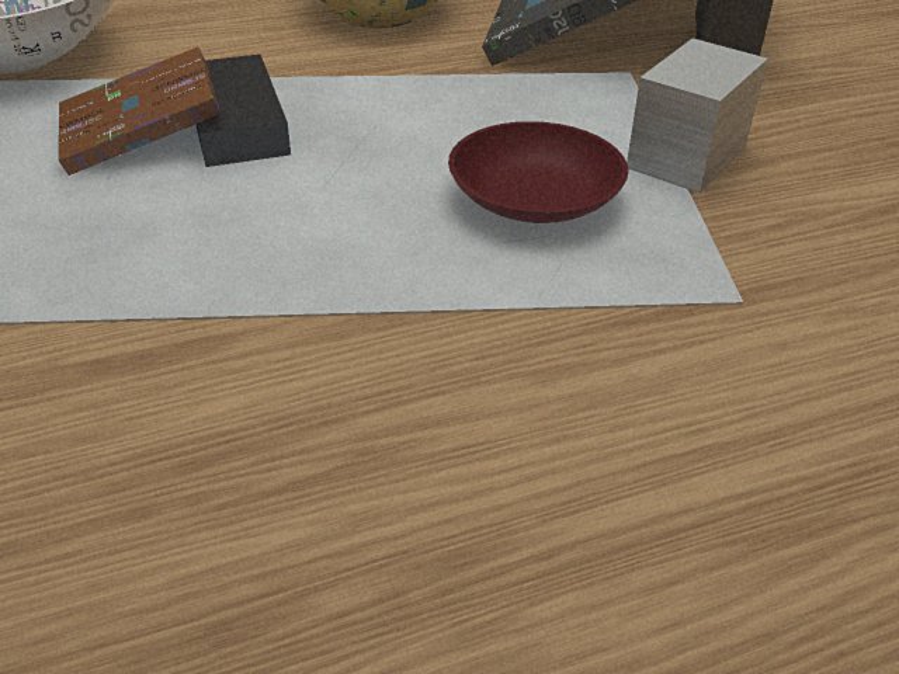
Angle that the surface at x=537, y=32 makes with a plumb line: 0 degrees
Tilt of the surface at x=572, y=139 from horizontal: 57 degrees
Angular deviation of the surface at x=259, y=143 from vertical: 0 degrees
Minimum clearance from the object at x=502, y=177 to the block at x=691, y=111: 1.5 centimeters
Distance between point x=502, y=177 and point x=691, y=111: 10.3 centimeters
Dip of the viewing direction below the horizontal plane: 41 degrees
